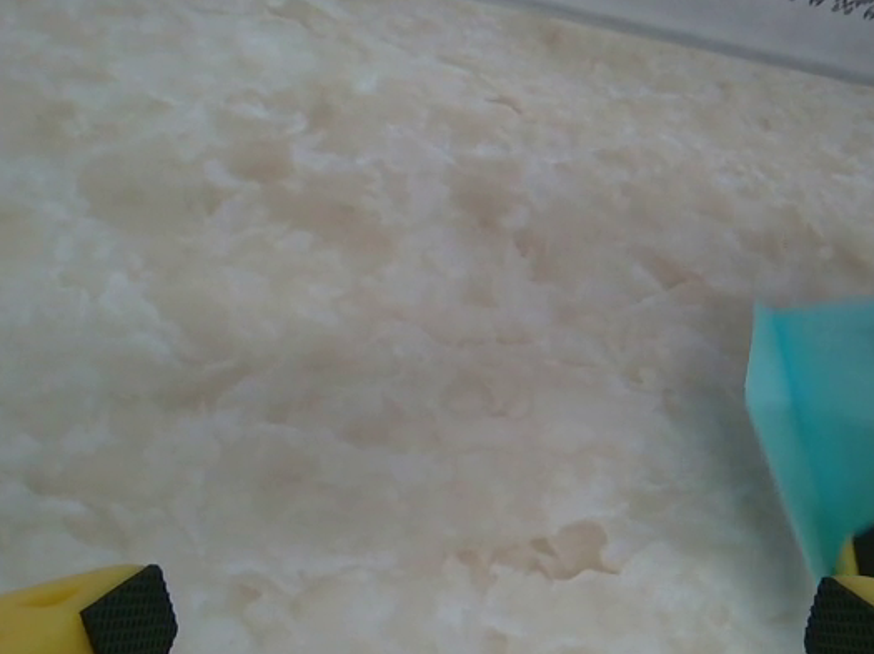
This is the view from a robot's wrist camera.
Seen from the wrist camera, the paper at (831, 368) is offset from the fingertips by 16.4 centimeters to the right.
As far as I can tell, the paper is 31.3 centimeters from the camera.
